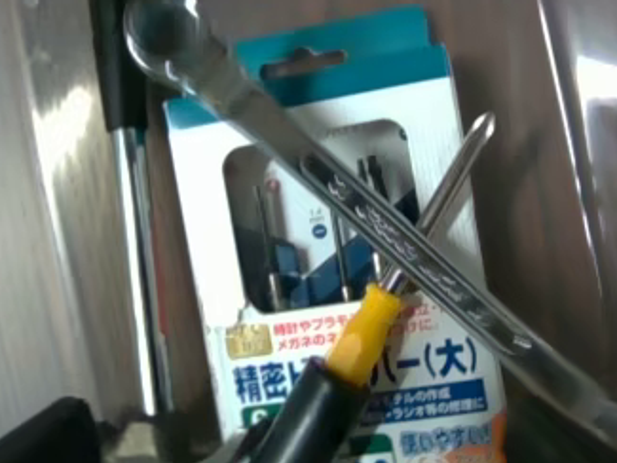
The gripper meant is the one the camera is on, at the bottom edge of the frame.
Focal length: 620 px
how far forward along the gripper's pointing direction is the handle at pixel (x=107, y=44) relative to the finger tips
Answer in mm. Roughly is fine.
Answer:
106 mm
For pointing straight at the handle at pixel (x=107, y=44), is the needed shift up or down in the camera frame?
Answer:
up
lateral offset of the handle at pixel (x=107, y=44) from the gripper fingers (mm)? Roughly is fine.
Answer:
left: 52 mm
